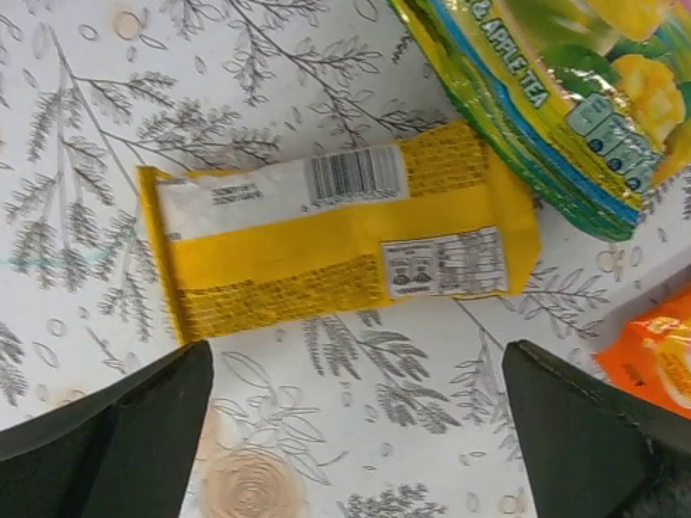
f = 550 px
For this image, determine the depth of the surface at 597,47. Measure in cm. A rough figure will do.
About 15 centimeters from the camera.
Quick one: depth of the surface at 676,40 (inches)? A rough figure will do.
Maybe 6 inches.
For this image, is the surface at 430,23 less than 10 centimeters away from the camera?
No
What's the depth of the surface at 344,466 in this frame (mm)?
The depth is 205 millimeters.
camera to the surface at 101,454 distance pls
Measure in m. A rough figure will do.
Around 0.09 meters.
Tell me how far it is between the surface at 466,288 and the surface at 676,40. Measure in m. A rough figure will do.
Just about 0.10 meters.
